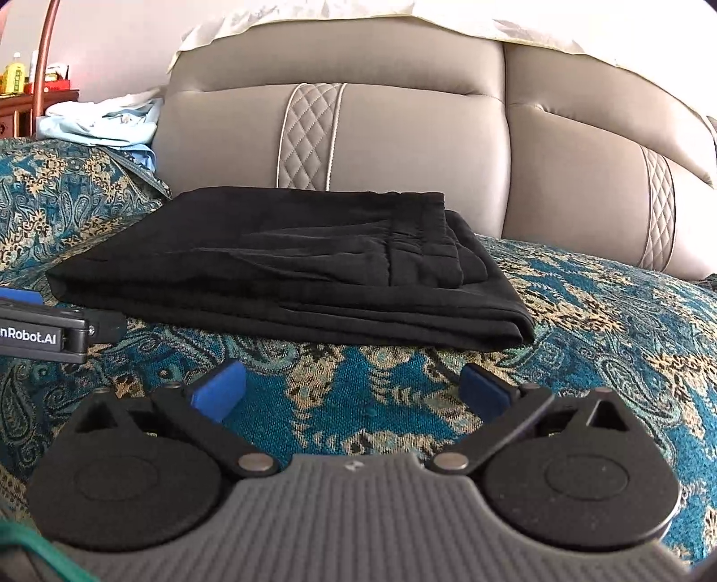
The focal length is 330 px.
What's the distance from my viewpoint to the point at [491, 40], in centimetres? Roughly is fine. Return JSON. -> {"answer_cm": 47}
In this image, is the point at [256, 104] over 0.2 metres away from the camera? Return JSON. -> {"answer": true}
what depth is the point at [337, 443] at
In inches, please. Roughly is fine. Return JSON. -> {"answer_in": 5}
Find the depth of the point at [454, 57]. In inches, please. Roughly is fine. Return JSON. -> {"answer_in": 19}
